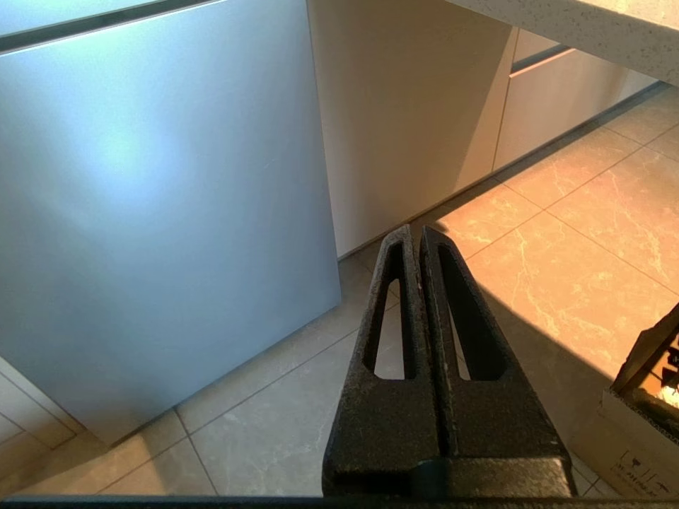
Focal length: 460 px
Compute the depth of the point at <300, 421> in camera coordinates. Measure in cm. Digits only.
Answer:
100.7
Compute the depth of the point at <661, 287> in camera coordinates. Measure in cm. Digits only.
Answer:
113.5
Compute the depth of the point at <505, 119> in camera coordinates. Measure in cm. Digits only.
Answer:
125.4
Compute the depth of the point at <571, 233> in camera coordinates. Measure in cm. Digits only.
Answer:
130.1
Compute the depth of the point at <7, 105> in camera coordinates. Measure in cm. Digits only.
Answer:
55.7
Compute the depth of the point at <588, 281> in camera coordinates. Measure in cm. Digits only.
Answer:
117.2
